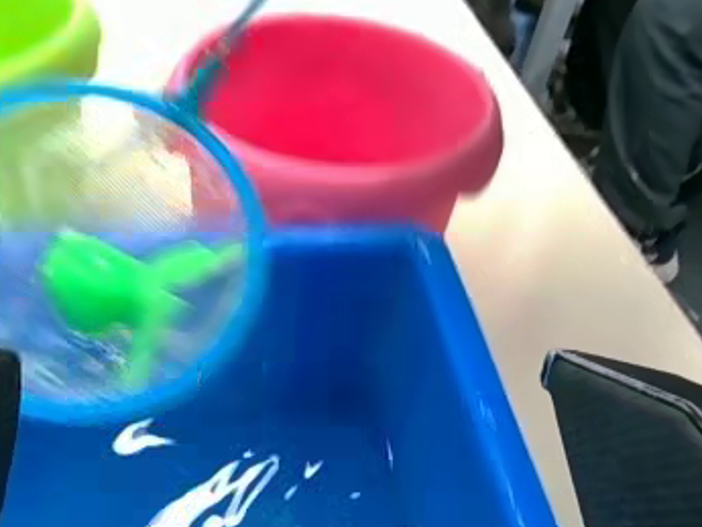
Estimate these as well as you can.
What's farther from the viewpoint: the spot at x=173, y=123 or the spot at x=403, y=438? The spot at x=403, y=438
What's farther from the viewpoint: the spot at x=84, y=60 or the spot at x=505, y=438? The spot at x=84, y=60
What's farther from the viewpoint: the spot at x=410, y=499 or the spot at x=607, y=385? The spot at x=410, y=499
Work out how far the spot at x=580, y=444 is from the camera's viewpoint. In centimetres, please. 9.1cm
